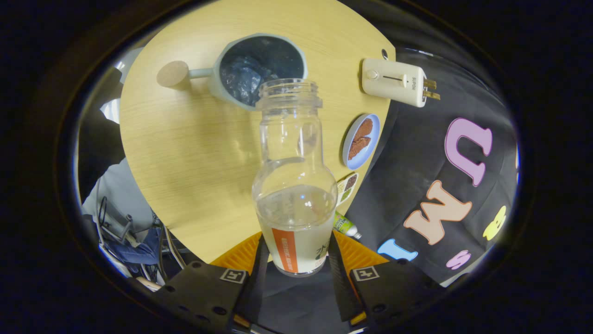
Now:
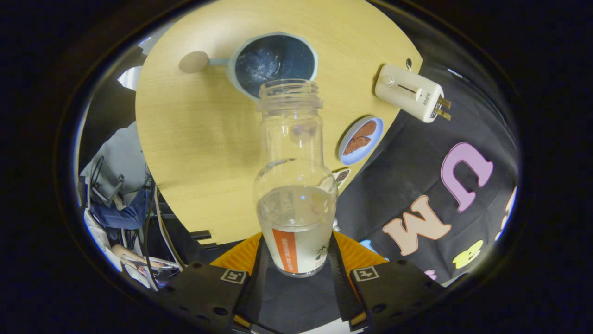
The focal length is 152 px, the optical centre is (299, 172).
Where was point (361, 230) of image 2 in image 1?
[382, 231]
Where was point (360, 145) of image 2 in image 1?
[362, 146]
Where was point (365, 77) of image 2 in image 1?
[350, 76]
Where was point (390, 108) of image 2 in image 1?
[381, 102]
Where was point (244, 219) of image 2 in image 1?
hidden
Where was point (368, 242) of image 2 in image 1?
[392, 241]
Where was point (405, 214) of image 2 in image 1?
[422, 204]
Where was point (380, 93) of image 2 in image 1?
[368, 88]
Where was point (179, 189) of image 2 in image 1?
[186, 225]
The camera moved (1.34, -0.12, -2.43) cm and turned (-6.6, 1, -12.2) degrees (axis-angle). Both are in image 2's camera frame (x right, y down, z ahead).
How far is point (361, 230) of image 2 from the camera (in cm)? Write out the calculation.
In image 1: (382, 231)
Lens distortion: too large to triangulate
Depth by eye ≈ 83.0 cm
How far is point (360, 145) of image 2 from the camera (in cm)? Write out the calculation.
In image 1: (362, 146)
Lens distortion: too large to triangulate
Depth by eye ≈ 47.4 cm
